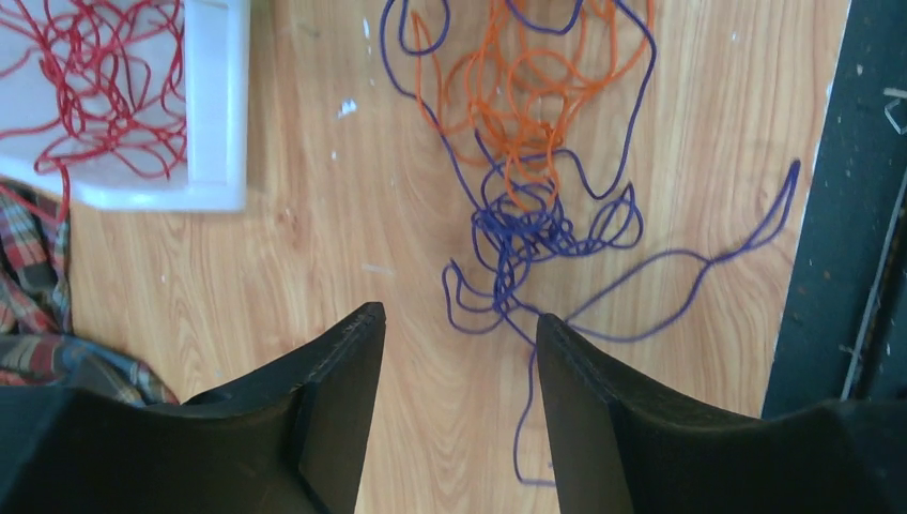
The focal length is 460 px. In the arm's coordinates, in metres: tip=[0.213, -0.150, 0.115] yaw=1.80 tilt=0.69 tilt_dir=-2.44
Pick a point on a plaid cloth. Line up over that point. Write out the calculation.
Plaid cloth: pixel (48, 358)
Where the gripper would land: (533, 249)
Gap right in the picture ≈ -0.387 m
Gap up in the picture ≈ -0.123 m
Picture right, in the arm's axes = (cos(yaw), sin(yaw)) = (cos(1.80), sin(1.80)) = (-0.227, 0.974)
Picture up, in the arm's axes = (-sin(yaw), cos(yaw)) = (-0.974, -0.227)
Move = gap right × picture right + gap up × picture up = -0.387 × (-0.227, 0.974) + (-0.123) × (-0.974, -0.227) = (0.208, -0.349) m
Goal = tip + move = (0.213, -0.150) + (0.208, -0.349) = (0.421, -0.499) m
Distance to move = √(0.208² + (-0.349)²) = 0.406 m
Lined up before the move (within 0.02 m)? 0.406 ≥ 0.02, so no
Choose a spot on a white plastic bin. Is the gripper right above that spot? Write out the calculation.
White plastic bin: pixel (205, 184)
Where the gripper would land: (533, 249)
Gap right in the picture ≈ -0.172 m
Gap up in the picture ≈ 0.030 m
Picture right, in the arm's axes = (cos(yaw), sin(yaw)) = (cos(1.80), sin(1.80)) = (-0.227, 0.974)
Picture up, in the arm's axes = (-sin(yaw), cos(yaw)) = (-0.974, -0.227)
Move = gap right × picture right + gap up × picture up = -0.172 × (-0.227, 0.974) + 0.030 × (-0.974, -0.227) = (0.010, -0.174) m
Goal = tip + move = (0.213, -0.150) + (0.010, -0.174) = (0.223, -0.324) m
Distance to move = √(0.010² + (-0.174)²) = 0.174 m
Lined up (within 0.02 m)? 0.174 ≥ 0.02, so no
